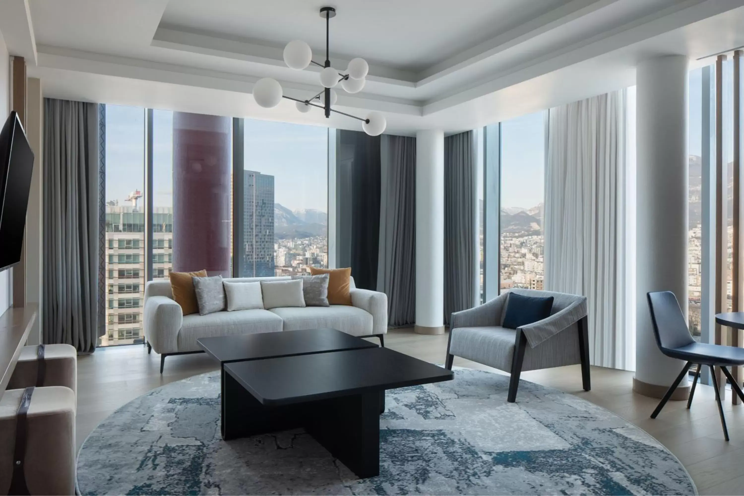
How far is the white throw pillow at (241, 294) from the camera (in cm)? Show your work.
Opposite edges: (225, 295), (262, 295)
Actual size ≈ 35.1 cm
Size in pixels = 262 - 225 = 37 px
Focal length ≈ 530 px
Distance from the camera = focal length * actual size / size in pixels = 530 * 35.1 / 37 = 502.8 cm
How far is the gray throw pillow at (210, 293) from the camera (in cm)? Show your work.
Opposite edges: (207, 276), (212, 313)
Actual size ≈ 33.9 cm
Size in pixels = sqrt((212 - 207)^2 + (313 - 276)^2) = 37 px
Distance from the camera = focal length * actual size / size in pixels = 530 * 33.9 / 37 = 485.6 cm
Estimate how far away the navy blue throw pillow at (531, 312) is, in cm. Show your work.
Opposite edges: (505, 310), (551, 310)
Actual size ≈ 36.3 cm
Size in pixels = 551 - 505 = 46 px
Distance from the camera = focal length * actual size / size in pixels = 530 * 36.3 / 46 = 418.2 cm
